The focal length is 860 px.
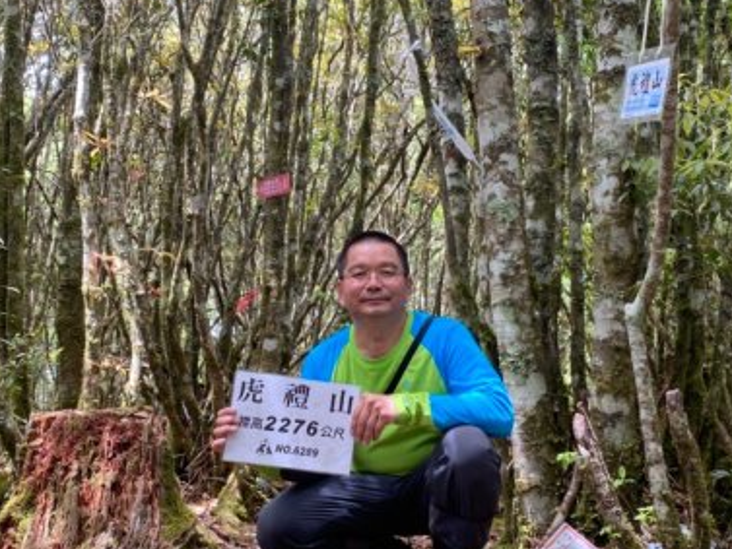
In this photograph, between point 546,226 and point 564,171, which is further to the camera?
point 564,171

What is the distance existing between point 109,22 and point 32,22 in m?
3.43

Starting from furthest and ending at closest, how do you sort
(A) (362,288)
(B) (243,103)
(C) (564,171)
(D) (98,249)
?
(B) (243,103) > (C) (564,171) > (D) (98,249) > (A) (362,288)

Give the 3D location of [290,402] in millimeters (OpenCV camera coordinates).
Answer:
(-244, 415, 2757)

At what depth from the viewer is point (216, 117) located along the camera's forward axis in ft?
18.7

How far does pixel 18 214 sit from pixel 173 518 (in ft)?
12.9

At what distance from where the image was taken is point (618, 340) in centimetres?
351

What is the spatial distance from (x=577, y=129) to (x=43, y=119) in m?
4.50

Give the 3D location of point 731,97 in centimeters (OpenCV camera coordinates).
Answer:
(139, -67, 326)

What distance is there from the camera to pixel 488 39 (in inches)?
144

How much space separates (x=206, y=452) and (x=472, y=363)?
3081mm

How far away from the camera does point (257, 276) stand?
7180 millimetres

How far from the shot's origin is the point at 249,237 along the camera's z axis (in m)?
6.54

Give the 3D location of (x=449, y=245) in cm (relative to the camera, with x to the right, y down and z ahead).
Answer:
(40, -14, 406)

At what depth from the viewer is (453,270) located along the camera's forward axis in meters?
4.00

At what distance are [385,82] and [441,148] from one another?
15.0 ft

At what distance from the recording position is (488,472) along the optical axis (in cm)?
271

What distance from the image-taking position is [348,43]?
7.00 m

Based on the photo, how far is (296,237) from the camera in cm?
621

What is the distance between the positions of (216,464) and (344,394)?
2.91 metres

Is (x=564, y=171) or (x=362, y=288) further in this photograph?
(x=564, y=171)

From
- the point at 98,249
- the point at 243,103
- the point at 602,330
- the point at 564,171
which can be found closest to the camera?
the point at 602,330

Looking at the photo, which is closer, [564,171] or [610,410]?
[610,410]
